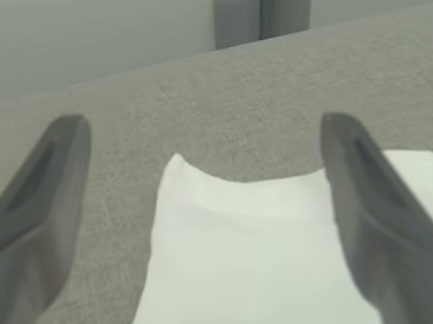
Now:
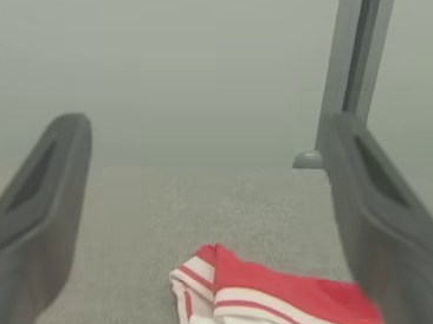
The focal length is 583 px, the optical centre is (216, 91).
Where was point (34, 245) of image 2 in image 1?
on the gripper
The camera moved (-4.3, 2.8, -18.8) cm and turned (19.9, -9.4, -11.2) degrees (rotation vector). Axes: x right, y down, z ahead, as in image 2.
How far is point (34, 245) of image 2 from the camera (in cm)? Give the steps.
Match in image 1: it moves with the camera, so can't triangulate
Depth ≈ 7.5 cm
